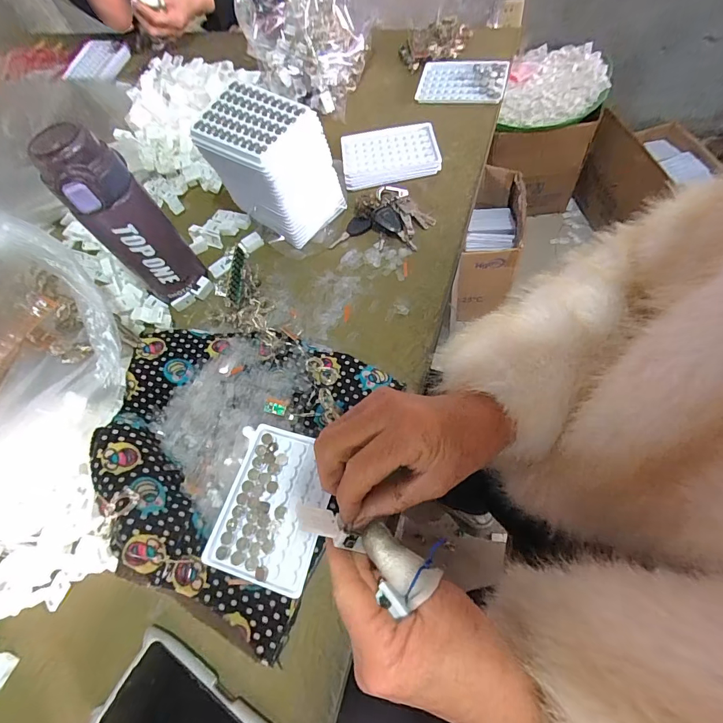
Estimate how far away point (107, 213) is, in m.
0.389
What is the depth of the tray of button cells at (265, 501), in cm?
36.5
